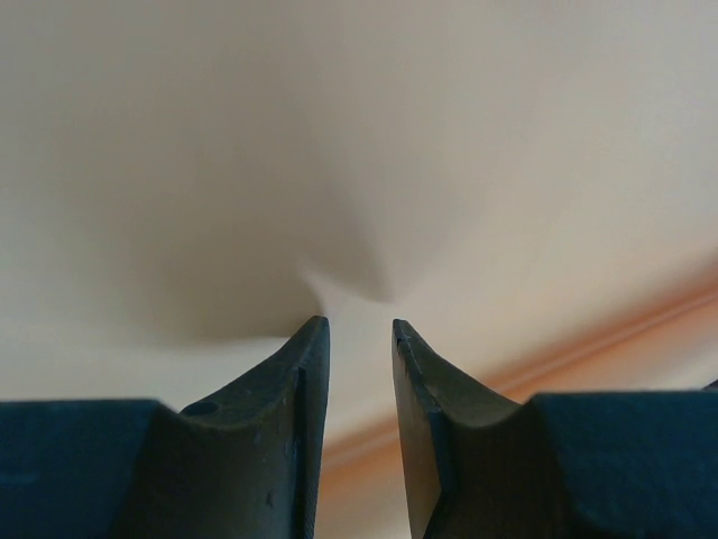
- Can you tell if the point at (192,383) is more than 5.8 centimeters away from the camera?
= Yes.
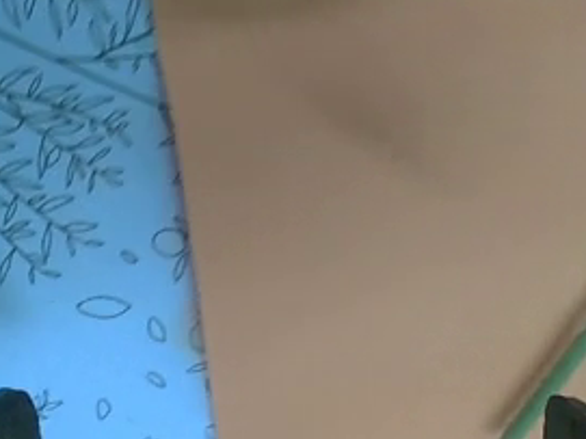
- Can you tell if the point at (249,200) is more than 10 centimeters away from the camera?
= Yes.
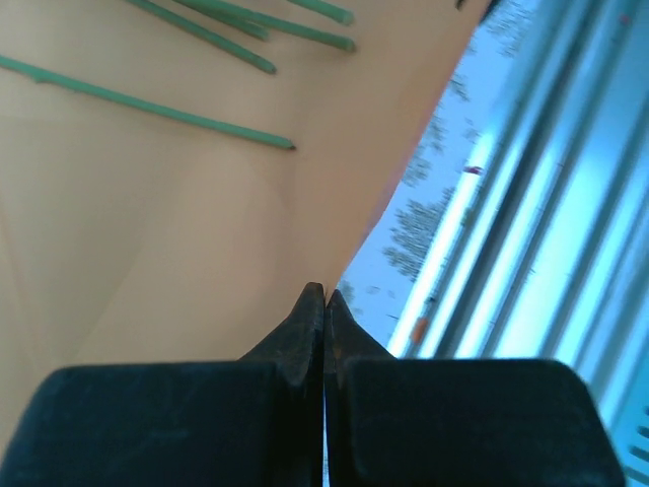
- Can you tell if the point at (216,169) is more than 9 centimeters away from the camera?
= Yes.
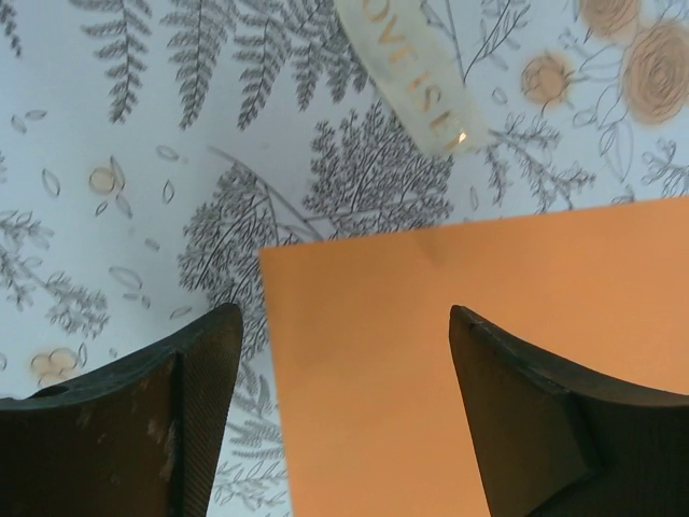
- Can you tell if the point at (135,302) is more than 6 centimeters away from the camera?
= Yes.
